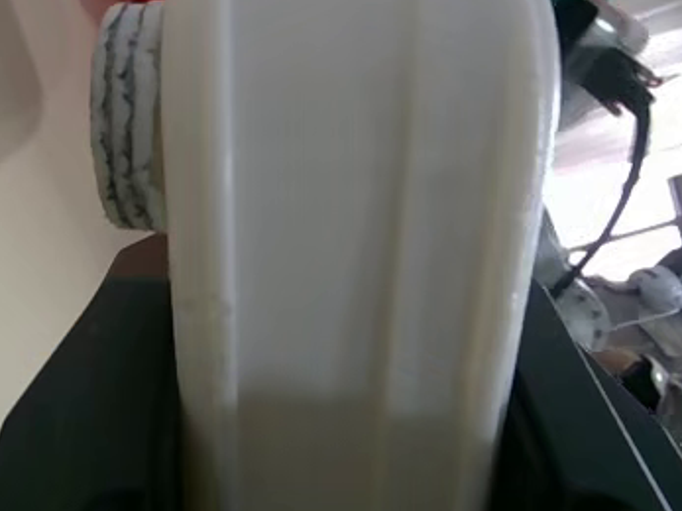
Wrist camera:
Quick check: how far is the surface at x=138, y=75 from the surface at x=107, y=26? Answer: about 0.007 m
How far is the surface at x=107, y=26 from where the picture was taken? Answer: about 0.067 m
distance camera the surface at x=138, y=75 Answer: about 0.064 m
Could you tell me how far apart the surface at x=533, y=394 and the surface at x=122, y=289 really are? Answer: about 0.037 m
